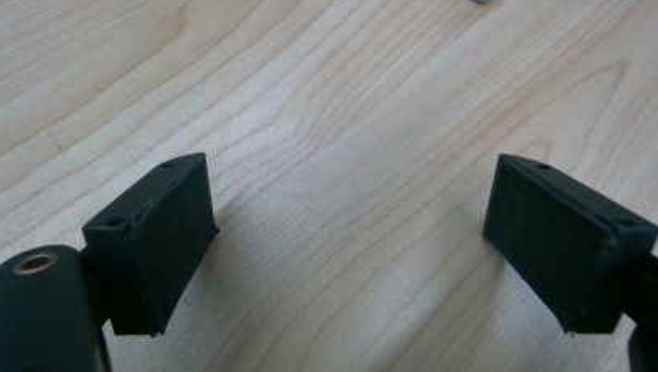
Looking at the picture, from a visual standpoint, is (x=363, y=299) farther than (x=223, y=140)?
No

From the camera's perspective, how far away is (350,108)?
0.117m

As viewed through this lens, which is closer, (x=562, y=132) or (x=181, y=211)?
(x=181, y=211)

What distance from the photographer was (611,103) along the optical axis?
119 mm

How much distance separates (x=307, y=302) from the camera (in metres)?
0.091

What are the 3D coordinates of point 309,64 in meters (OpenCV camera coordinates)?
(-0.007, -0.043, 0.124)

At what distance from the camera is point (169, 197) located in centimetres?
7.0

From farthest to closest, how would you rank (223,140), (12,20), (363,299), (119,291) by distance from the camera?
(12,20)
(223,140)
(363,299)
(119,291)

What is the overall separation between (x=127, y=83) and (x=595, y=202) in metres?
0.136

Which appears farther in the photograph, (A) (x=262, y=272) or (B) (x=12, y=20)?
(B) (x=12, y=20)

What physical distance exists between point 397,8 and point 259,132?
7.5 centimetres

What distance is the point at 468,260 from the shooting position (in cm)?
9.6

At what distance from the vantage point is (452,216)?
101 mm

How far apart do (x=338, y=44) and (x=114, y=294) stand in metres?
0.106

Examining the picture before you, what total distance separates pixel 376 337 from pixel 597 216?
2.14 inches

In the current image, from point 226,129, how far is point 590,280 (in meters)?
0.100

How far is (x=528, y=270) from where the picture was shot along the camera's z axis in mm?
76

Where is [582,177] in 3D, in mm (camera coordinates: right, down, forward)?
(77, -2, 107)

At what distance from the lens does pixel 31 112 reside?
11.4 centimetres

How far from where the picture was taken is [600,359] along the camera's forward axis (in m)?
0.085

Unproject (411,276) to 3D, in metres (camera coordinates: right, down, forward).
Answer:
(0.022, 0.024, 0.094)

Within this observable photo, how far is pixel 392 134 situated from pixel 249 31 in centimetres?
6.7

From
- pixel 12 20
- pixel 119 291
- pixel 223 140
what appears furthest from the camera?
pixel 12 20
